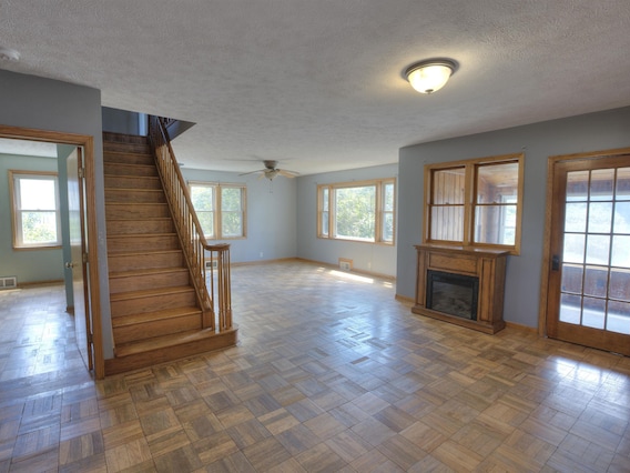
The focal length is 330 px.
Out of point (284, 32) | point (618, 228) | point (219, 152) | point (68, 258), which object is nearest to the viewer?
point (284, 32)

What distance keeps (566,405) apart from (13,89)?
453 cm

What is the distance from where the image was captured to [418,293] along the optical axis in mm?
4560

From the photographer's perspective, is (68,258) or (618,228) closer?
(618,228)

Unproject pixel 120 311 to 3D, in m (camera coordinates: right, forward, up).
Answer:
(-1.90, 3.09, -0.73)

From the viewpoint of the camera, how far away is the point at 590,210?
346 centimetres

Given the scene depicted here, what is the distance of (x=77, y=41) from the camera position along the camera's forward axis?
1829 mm

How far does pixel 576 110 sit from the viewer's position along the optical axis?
327 cm

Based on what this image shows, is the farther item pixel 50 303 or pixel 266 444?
pixel 50 303

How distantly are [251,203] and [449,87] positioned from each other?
6.21 metres

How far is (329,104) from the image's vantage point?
3003 mm

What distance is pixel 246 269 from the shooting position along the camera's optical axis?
762cm

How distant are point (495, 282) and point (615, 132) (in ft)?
5.96

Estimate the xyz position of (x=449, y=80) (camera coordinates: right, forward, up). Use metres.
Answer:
(0.99, 2.46, 1.15)

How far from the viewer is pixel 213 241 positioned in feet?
25.3

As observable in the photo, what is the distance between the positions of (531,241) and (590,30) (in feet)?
8.25

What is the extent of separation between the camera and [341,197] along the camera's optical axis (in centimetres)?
796

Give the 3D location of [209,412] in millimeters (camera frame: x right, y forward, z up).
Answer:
(-744, 2245, -1227)

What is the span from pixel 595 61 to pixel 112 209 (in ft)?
14.6

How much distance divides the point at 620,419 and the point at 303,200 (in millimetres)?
7255

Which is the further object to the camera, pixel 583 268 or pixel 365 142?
pixel 365 142

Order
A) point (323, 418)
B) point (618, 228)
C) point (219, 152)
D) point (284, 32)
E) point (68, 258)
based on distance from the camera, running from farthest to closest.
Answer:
point (219, 152) → point (68, 258) → point (618, 228) → point (323, 418) → point (284, 32)

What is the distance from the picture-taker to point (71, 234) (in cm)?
324
